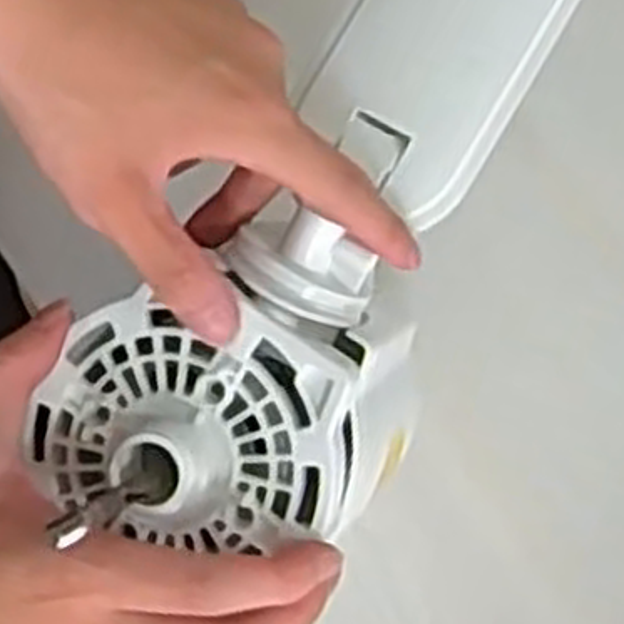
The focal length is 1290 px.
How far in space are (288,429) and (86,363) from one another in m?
0.077

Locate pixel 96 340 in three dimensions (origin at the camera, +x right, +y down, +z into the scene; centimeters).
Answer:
(-7.6, 1.0, 45.4)

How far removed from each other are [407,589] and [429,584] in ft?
0.034

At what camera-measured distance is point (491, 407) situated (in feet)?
1.998

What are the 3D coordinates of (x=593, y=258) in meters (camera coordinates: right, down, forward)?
(0.133, -0.025, 0.614)

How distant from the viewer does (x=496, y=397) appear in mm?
609

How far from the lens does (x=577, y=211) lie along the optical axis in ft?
2.019

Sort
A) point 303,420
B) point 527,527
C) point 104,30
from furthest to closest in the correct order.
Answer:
point 527,527, point 303,420, point 104,30

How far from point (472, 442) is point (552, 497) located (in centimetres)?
4.4

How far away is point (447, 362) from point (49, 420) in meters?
0.220

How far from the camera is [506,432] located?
0.607 metres

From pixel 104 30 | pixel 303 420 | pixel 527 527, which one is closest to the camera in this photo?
pixel 104 30

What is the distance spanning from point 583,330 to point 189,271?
26.0cm

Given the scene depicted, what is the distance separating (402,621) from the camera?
0.582 m

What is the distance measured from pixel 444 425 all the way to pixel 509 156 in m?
0.132

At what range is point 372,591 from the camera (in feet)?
1.915

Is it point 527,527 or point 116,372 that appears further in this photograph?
point 527,527

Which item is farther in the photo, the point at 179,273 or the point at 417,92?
the point at 417,92

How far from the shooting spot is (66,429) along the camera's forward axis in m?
0.458

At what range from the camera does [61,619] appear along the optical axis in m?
0.421

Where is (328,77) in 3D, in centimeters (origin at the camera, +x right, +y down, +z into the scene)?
(0.6, -8.5, 46.7)

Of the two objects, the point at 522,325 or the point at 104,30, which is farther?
the point at 522,325

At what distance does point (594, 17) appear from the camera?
2.024 feet
